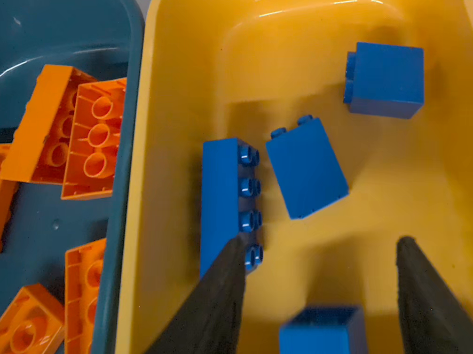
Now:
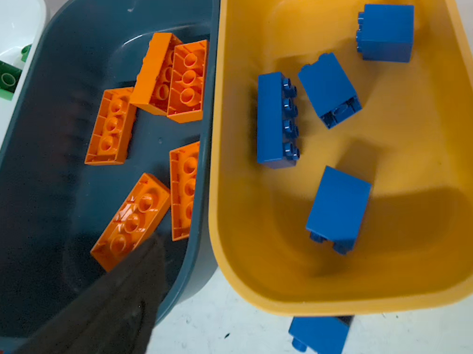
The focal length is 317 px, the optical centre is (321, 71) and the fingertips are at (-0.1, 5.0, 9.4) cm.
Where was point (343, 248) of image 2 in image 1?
out of view
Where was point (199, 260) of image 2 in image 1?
out of view
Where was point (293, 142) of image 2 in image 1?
[254, 240]
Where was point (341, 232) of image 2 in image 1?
out of view
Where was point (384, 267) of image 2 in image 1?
out of view
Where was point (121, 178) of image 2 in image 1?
out of view
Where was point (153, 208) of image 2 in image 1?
[38, 340]
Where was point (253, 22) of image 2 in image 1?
[196, 57]
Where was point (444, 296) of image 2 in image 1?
out of view
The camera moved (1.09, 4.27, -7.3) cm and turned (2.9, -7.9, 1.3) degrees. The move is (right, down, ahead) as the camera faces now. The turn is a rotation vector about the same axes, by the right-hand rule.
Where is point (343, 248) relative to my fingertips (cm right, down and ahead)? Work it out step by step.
In image 1: out of view, so can't triangulate
Estimated depth ≈ 19.5 cm
Right of the camera ≈ 1.4 cm
Down from the camera ≈ 10.2 cm
Offset = (right, down, depth) - fingertips = (1.4, 10.2, 19.5) - (-0.1, 5.0, 9.4) = (1.5, 5.2, 10.1) cm
Is that point where the fingertips would close? no
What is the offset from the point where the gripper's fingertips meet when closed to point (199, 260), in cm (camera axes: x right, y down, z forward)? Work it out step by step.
In image 1: out of view, so can't triangulate
Estimated depth ≈ 18.2 cm
Right of the camera ≈ -7.0 cm
Down from the camera ≈ 10.2 cm
Offset = (right, down, depth) - fingertips = (-7.0, 10.2, 18.2) - (-0.1, 5.0, 9.4) = (-6.9, 5.2, 8.8) cm
Is that point where the fingertips would close? no
